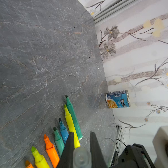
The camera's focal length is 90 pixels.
Question: Compared to 20 centimetres, is the blue soup can seen at column 118, row 101 wider?
Answer: No

Question: Report the depth value at the blue soup can seen at column 118, row 101. I need it in centimetres.
Answer: 47.6

